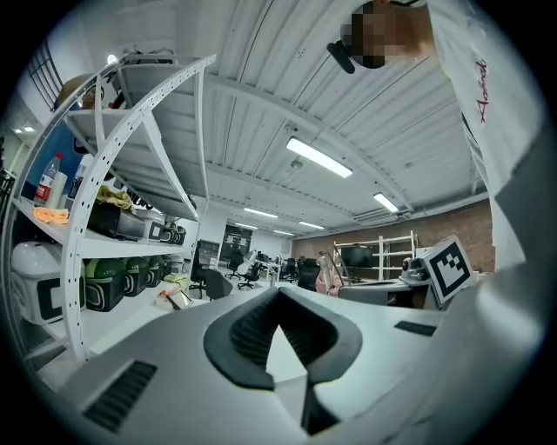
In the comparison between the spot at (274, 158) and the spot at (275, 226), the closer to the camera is the spot at (274, 158).
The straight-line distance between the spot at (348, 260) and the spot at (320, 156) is 401 centimetres.
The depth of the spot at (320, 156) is 171 centimetres.
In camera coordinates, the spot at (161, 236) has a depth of 105 centimetres.
